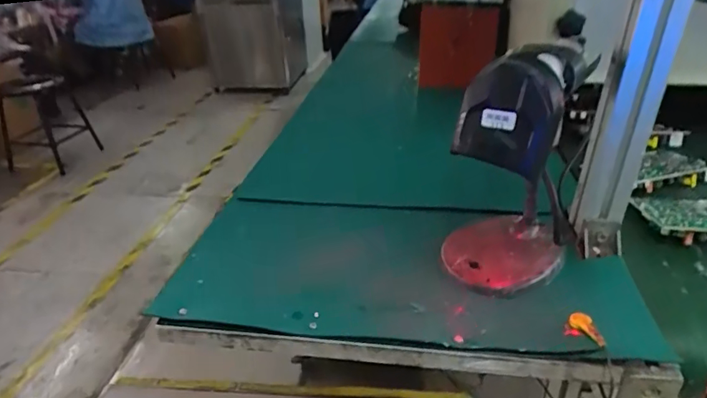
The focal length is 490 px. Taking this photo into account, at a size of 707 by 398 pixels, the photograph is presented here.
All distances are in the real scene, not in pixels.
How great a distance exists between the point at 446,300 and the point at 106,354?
1.338 metres

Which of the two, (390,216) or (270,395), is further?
(270,395)

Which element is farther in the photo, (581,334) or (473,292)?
(473,292)

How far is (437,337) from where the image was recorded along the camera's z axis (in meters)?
0.410

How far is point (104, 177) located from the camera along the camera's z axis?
2515 millimetres

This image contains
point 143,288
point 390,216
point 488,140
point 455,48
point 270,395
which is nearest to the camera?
point 488,140

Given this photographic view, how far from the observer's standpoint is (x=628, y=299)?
0.455m

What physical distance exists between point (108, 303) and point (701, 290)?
165.7 cm

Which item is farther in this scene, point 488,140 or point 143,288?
point 143,288

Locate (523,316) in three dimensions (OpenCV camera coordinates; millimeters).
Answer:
(150, 104, 428)

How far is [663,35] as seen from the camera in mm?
424

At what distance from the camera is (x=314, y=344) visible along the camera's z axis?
424mm

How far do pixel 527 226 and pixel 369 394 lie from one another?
35.42 inches

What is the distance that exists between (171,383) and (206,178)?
42.48 inches

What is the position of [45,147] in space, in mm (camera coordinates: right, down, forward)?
(-1580, -264, 2524)

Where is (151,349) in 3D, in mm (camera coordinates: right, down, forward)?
(-601, 446, 1450)

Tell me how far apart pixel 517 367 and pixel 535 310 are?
5.7 cm

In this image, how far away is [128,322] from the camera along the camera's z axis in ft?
5.152

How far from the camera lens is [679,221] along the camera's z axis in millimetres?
509

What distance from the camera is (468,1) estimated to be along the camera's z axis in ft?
3.285

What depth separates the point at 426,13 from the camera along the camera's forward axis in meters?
1.004

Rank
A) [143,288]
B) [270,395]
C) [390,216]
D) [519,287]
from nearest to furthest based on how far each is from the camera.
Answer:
1. [519,287]
2. [390,216]
3. [270,395]
4. [143,288]

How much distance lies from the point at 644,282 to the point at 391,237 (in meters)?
0.257
